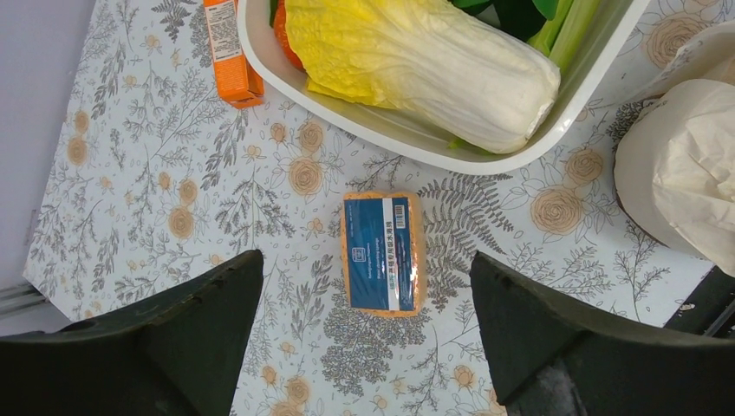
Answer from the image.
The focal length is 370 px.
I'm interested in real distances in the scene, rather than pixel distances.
Judging from the image, how far is the point at 136,141 from the point at 282,170? Answer: Roughly 8.5 in.
How far back from the lens is the point at 282,170? Answer: It's about 15.6 in away.
Which sits closer to the camera, the point at 134,351 or the point at 399,361, in this frame? Answer: That would be the point at 134,351.
Is the point at 381,265 nearer to the point the photo was taken from than the point at 118,146? (yes/no) Answer: Yes.
